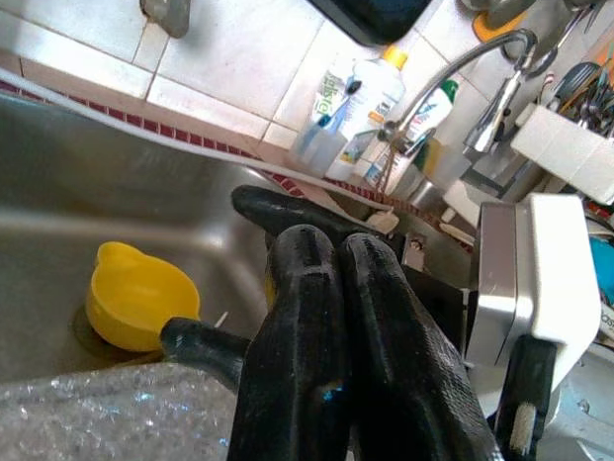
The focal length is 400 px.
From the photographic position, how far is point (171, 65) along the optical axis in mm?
499

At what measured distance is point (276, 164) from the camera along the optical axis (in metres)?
0.58

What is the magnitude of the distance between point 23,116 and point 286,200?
325 millimetres

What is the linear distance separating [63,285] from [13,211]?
95mm

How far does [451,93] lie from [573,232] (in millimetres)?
702

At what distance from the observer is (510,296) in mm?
109

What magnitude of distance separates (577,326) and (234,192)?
148 millimetres

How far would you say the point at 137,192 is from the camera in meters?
0.48

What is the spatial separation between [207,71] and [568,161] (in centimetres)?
64.4

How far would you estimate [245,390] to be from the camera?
0.06 m

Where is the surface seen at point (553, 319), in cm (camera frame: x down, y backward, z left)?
(2.3, -10.3, -6.4)

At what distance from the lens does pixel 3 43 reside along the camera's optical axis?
1.308 feet

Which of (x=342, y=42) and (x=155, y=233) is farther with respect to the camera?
(x=342, y=42)

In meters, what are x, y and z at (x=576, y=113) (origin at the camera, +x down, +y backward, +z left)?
(-0.220, -0.740, -0.507)

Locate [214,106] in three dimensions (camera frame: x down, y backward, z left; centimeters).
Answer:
(-17.6, -56.4, 13.2)

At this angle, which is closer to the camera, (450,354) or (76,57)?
(450,354)

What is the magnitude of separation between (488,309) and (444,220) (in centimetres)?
84.5

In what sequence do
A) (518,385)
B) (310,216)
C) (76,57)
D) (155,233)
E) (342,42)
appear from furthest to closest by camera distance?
(342,42) > (155,233) > (76,57) > (310,216) > (518,385)

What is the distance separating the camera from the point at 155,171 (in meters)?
0.47

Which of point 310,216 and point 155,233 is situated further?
point 155,233

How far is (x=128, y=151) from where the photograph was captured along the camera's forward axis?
0.44 metres

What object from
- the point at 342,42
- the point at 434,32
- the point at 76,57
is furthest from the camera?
the point at 434,32

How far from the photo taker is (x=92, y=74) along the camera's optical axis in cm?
45.7
